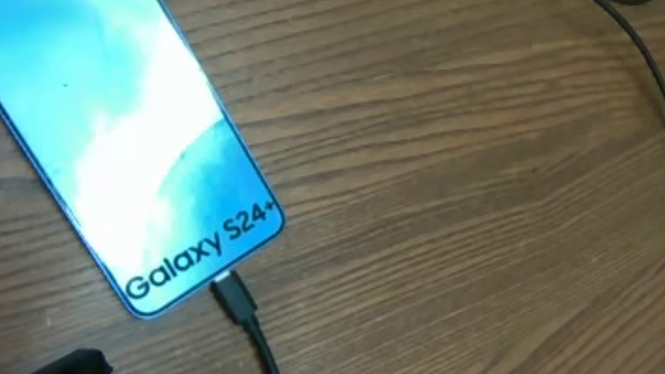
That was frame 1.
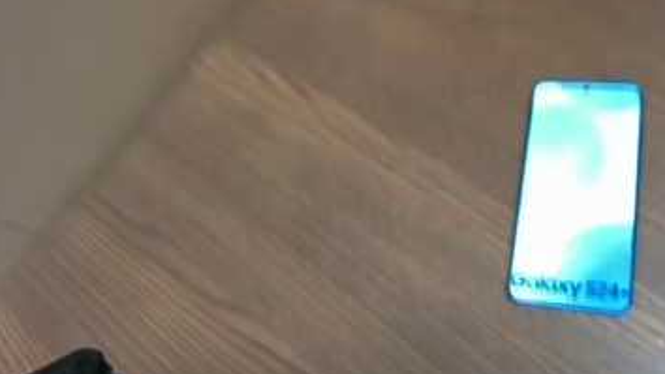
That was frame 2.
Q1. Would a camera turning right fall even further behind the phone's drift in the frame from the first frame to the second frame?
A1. No.

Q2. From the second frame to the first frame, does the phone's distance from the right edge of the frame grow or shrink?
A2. Grow.

